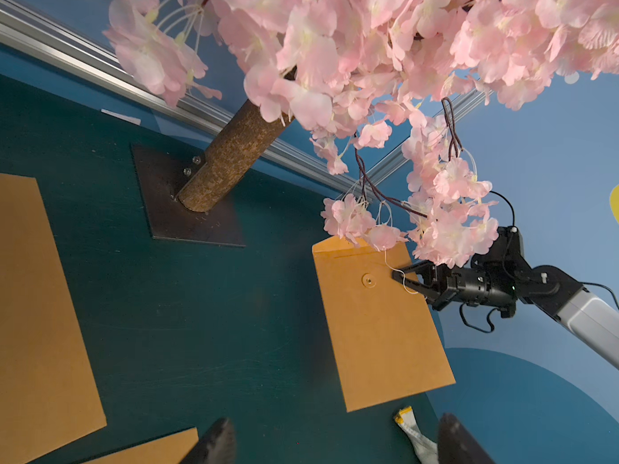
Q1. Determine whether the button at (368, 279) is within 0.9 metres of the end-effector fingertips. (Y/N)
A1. Y

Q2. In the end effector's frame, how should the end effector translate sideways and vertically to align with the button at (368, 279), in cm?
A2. right: 5.3 centimetres, down: 17.7 centimetres

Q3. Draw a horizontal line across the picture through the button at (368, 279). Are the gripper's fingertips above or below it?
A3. below

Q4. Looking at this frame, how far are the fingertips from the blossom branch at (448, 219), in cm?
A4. 24.5 centimetres

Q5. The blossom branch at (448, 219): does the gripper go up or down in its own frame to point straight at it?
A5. down

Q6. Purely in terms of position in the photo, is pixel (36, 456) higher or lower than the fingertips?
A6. lower

